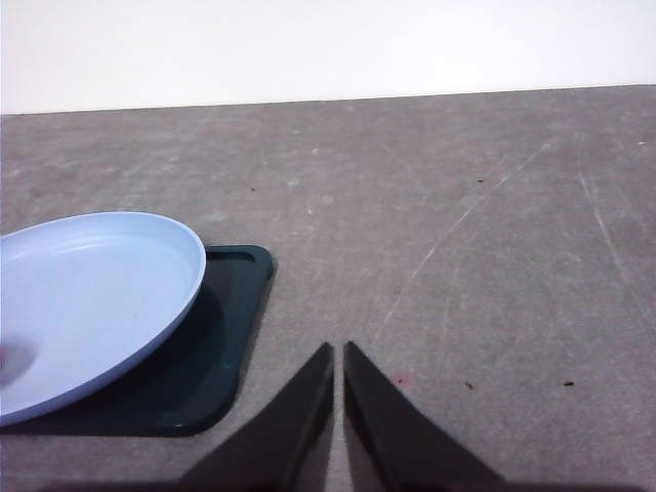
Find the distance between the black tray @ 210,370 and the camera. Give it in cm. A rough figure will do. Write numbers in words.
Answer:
twenty-seven centimetres
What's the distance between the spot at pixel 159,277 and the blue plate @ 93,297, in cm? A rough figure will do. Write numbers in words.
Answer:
five centimetres
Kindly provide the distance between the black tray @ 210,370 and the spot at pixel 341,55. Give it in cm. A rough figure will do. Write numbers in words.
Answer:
fifty-four centimetres
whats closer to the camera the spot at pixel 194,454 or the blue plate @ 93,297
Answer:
the spot at pixel 194,454
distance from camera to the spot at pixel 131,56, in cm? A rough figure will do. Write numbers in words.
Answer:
seventy centimetres
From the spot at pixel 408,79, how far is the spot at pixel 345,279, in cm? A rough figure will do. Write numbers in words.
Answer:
forty-six centimetres
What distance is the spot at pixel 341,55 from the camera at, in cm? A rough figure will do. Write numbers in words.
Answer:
sixty-eight centimetres
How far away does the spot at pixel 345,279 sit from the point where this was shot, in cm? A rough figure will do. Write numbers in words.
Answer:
thirty-four centimetres
